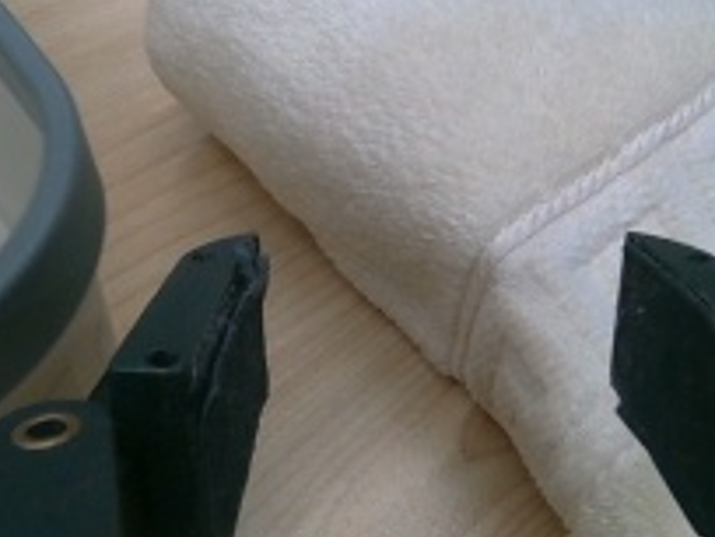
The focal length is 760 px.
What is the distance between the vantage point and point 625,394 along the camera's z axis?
9.7 centimetres

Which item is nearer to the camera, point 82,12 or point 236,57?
point 236,57

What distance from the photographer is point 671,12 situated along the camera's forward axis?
0.17 meters

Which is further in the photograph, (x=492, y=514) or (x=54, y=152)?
(x=492, y=514)

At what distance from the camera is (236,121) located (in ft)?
0.60

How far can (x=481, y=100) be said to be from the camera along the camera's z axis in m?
0.16

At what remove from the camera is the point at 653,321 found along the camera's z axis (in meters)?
0.09

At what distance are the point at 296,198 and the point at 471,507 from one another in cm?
8.0

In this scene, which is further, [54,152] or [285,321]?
[285,321]

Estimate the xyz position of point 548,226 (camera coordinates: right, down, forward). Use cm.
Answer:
(3.7, -0.8, 14.8)

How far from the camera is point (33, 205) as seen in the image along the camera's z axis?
9.3 cm

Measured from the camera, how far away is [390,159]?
0.514ft

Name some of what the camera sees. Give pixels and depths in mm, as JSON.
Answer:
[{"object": "towel", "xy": [597, 159], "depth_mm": 155}]

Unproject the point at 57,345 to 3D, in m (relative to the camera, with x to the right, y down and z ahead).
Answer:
(-0.038, 0.010, 0.097)

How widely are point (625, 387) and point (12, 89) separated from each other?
99mm

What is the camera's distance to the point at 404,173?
0.508 ft

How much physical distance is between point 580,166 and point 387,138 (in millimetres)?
40

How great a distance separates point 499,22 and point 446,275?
5.9cm
